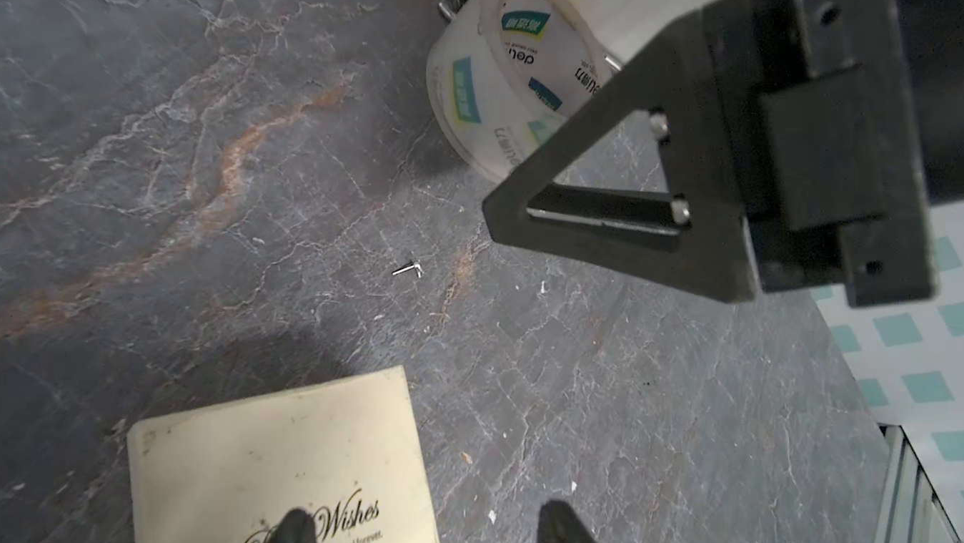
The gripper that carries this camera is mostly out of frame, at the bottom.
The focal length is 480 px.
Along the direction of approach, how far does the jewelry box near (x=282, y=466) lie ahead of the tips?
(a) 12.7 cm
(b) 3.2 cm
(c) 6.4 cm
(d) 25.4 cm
(b)
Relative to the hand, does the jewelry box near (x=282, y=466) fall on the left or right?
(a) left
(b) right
(a)
